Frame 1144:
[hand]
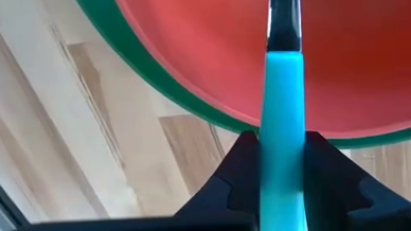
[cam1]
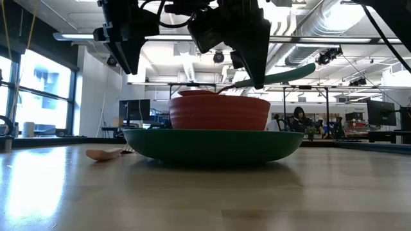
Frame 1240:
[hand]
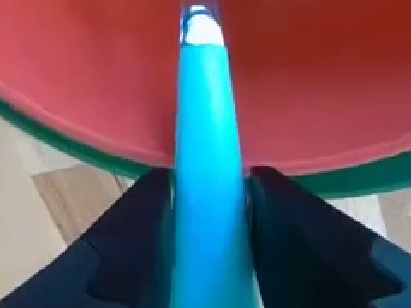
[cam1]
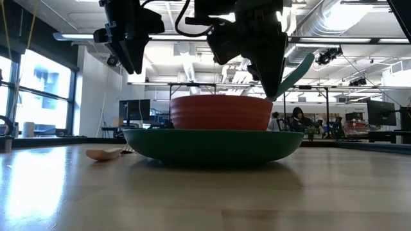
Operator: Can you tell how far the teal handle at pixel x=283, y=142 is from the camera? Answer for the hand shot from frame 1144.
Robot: 0.095m.
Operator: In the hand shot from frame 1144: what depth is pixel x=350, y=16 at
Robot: 0.164m.
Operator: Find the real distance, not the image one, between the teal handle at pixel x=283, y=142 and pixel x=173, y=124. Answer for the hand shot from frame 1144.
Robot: 0.172m.
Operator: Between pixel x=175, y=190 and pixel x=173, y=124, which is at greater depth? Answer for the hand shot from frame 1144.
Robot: Pixel x=175, y=190.
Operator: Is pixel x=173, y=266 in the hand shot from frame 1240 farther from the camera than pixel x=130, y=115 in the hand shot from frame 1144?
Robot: No.
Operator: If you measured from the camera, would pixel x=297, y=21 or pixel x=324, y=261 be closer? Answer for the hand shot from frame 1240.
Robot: Pixel x=324, y=261.
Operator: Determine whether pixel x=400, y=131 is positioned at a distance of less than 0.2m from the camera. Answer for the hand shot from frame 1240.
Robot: Yes.
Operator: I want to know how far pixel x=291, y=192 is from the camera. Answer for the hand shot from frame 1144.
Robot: 0.093m.
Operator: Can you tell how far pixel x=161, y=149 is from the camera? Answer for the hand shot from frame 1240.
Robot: 0.124m.
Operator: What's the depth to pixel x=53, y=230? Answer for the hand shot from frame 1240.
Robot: 0.249m.
